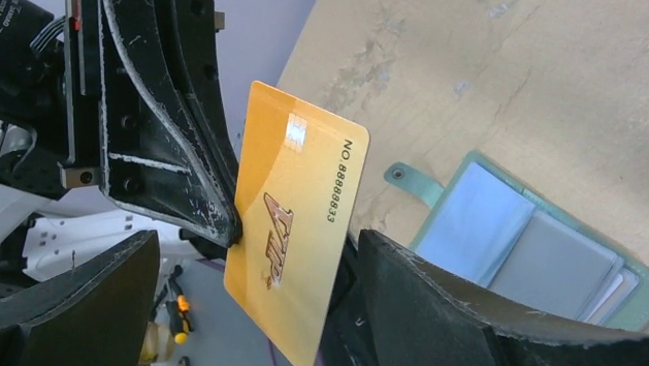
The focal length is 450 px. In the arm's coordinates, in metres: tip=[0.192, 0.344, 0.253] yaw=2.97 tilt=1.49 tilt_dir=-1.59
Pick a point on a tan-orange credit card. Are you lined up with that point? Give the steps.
Tan-orange credit card: pixel (296, 219)
Where the gripper would land if it went straight down: (271, 245)
Gap right in the picture: about 0.016 m
Gap up in the picture: about 0.003 m
Picture right, in the arm's axes = (cos(yaw), sin(yaw)) = (cos(2.97), sin(2.97)) = (-0.985, 0.171)
Picture up, in the arm's axes = (-sin(yaw), cos(yaw)) = (-0.171, -0.985)
Move = gap right * picture right + gap up * picture up = 0.016 * (-0.985, 0.171) + 0.003 * (-0.171, -0.985) = (-0.016, 0.000) m
New position = tip + move = (0.192, 0.344) + (-0.016, 0.000) = (0.176, 0.344) m
Distance to move = sqrt((-0.016)^2 + 0.000^2) = 0.016 m
Lined up (within 0.02 m)? 0.016 < 0.02, so yes
